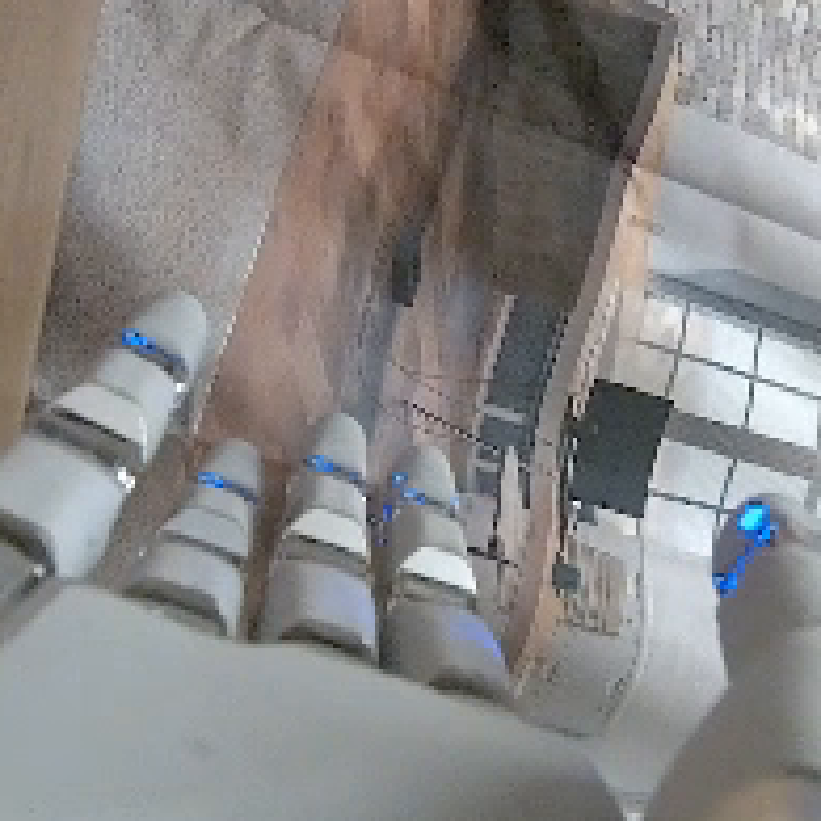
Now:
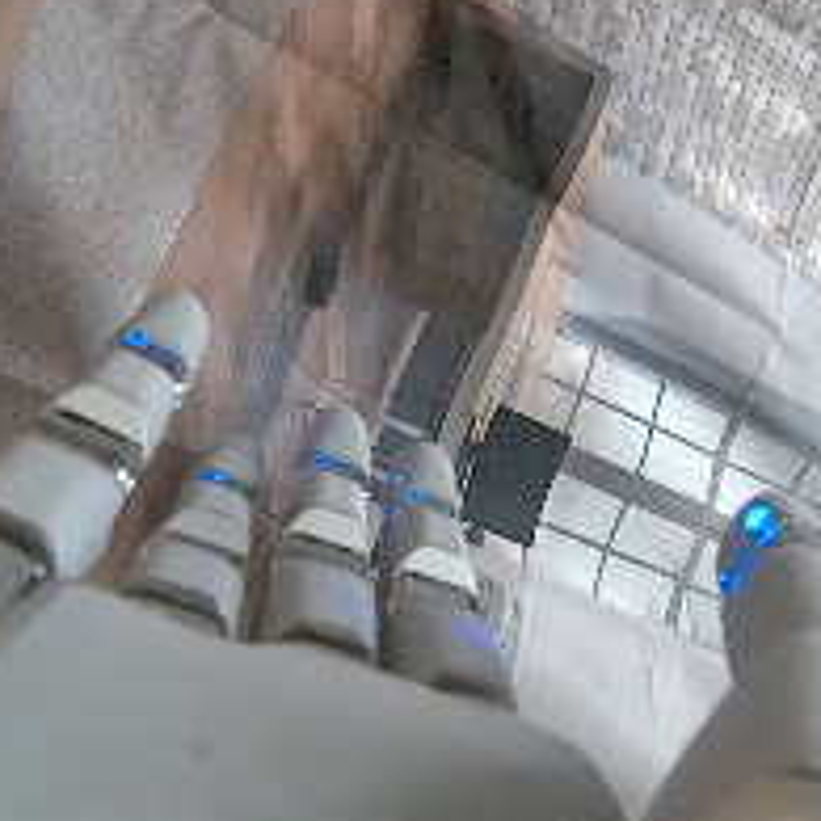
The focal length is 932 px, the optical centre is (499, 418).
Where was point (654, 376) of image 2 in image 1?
[750, 326]
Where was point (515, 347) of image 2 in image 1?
[606, 316]
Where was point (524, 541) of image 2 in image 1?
[635, 512]
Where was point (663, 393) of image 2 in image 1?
[761, 342]
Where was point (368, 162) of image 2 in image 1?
[438, 149]
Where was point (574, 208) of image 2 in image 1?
[652, 165]
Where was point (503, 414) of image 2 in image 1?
[600, 387]
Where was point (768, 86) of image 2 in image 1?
out of view
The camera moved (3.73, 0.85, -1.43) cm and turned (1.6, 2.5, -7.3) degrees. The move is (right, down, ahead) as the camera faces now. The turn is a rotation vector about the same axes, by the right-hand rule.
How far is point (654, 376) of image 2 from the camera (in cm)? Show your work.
Same point in image 1: (750, 326)
Lens distortion: small
Corrected for the turn = (750, 326) rotated by (-1.6, -2.5, 7.3) degrees = (714, 383)
Parallax in x = 714 - 654 = 60 px
Pixels from centre = 714 - 499 = 215 px
Depth = (focal length * move right - pixels from centre * move ahead) / parallax = (932 * 3.73 - 215 * (-1.43)) / 60 = (3476.36 - (-307.45)) / 60 = 3783.81 / 60 = 63.1 cm
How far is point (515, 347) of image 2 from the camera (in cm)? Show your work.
Same point in image 1: (606, 316)
Lens distortion: small
Corrected for the turn = (606, 316) rotated by (-1.6, -2.5, 7.3) degrees = (575, 354)
Parallax in x = 575 - 515 = 60 px
Pixels from centre = 575 - 499 = 76 px
Depth = (focal length * move right - pixels from centre * move ahead) / parallax = (932 * 3.73 - 76 * (-1.43)) / 60 = (3476.36 - (-108.68)) / 60 = 3585.04 / 60 = 59.8 cm
